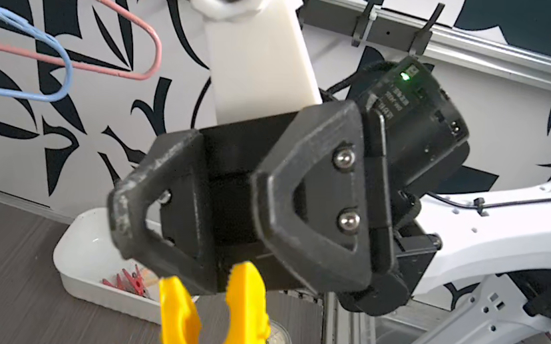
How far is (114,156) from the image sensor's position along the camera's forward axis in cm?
78.5

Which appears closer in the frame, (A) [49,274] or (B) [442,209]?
(B) [442,209]

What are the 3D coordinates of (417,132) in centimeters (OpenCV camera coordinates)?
(7.1, -1.7, 24.8)

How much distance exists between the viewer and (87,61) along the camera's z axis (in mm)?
705

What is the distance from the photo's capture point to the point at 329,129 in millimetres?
162

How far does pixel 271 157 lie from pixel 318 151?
0.022 m

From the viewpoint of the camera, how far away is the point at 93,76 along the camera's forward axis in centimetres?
71.6

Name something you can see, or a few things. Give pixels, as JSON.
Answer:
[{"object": "white tray", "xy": [78, 265]}]

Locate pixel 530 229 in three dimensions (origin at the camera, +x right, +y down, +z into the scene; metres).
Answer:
(0.186, 0.043, 0.359)

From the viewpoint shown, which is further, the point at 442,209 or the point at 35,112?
the point at 35,112

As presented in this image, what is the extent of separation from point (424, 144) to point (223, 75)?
113 millimetres

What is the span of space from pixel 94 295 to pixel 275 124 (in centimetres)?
58.1

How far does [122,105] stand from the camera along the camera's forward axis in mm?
739

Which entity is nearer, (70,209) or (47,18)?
(47,18)

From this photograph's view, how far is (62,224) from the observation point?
79.0 centimetres

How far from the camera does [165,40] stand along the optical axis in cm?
68.4

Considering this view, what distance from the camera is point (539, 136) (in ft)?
2.318

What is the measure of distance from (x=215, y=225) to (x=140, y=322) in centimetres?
56.0
